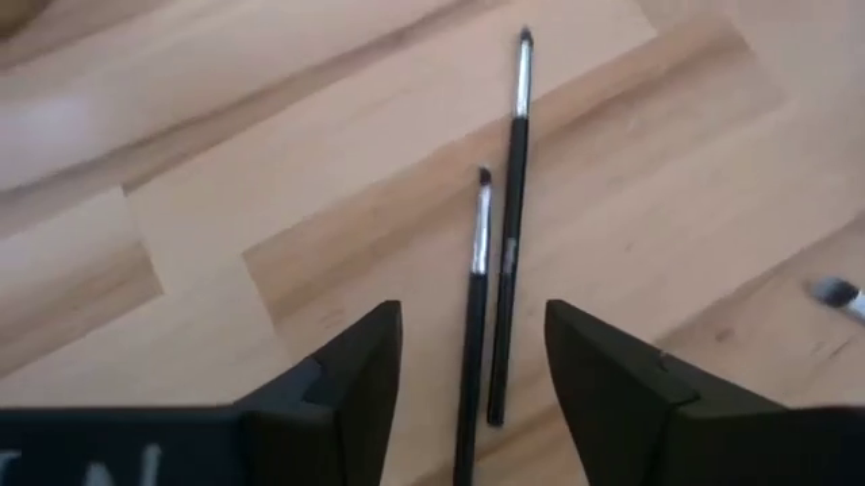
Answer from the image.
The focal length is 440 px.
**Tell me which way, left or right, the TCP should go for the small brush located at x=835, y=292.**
right

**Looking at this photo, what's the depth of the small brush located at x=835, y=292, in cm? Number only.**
15.1

